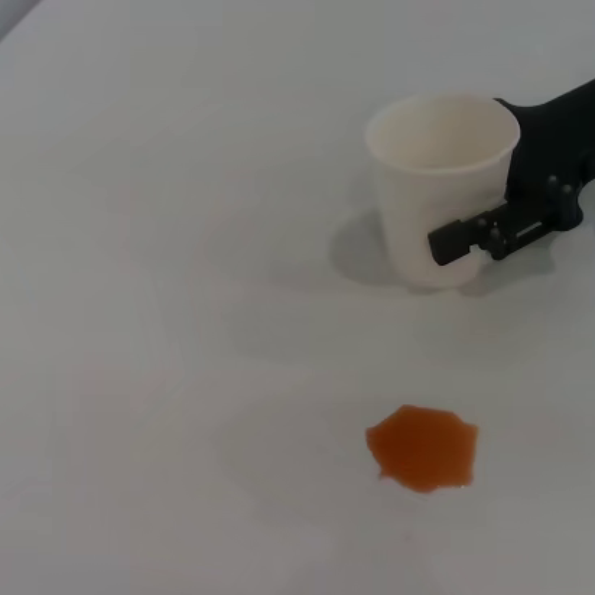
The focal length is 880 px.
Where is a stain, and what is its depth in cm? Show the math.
Position in the image: (422, 446)
Endpoints: (367, 443), (474, 455)
Size in the image = √((474 − 367)² + (455 − 443)²) = 108 px
True size ≈ 4.8 cm
Depth = focal length × true size / size in the image = 880 × 4.8 / 108 = 39.1 cm
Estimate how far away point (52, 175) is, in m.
0.532
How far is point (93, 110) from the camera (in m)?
0.583
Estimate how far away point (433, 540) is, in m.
0.359
